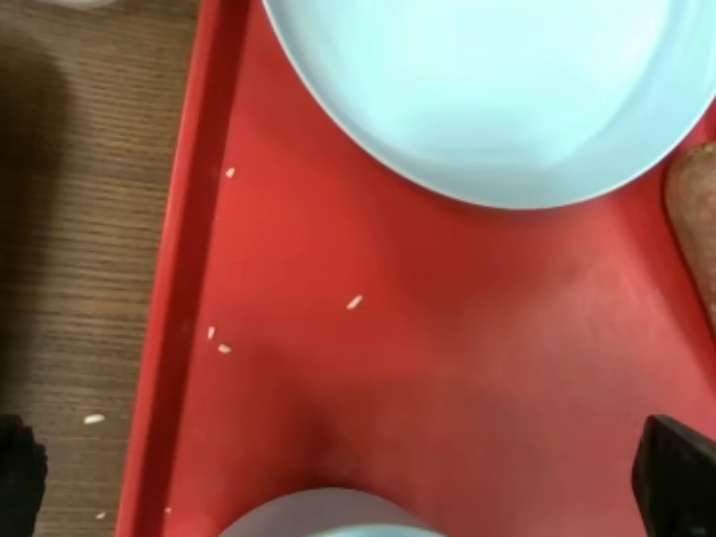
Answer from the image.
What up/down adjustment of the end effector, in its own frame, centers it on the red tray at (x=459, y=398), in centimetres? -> down 8.4 cm
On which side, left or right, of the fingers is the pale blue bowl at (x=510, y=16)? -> right
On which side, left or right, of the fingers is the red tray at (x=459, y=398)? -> right
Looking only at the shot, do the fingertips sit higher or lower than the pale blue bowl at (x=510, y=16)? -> lower
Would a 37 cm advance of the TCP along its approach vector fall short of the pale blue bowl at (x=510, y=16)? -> no
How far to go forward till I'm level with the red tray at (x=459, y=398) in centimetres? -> 10.7 cm
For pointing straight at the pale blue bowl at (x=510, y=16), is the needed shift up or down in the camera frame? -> up
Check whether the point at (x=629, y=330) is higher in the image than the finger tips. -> yes
